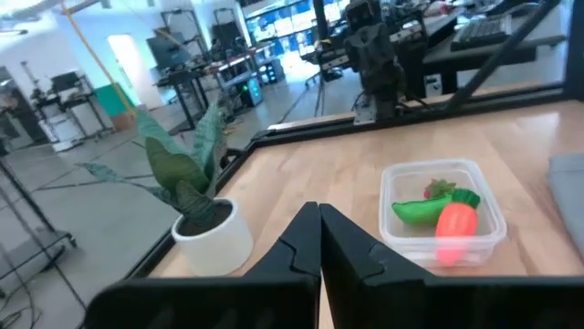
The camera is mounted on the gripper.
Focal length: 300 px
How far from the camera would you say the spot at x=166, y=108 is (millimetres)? 5238 mm
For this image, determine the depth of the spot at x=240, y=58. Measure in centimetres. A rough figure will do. 509 cm
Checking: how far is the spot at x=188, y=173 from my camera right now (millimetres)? 359 mm
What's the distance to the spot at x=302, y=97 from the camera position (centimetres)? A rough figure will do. 469 cm
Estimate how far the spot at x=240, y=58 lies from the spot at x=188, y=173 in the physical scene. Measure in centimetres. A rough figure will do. 516 cm
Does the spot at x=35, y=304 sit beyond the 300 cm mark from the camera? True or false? false
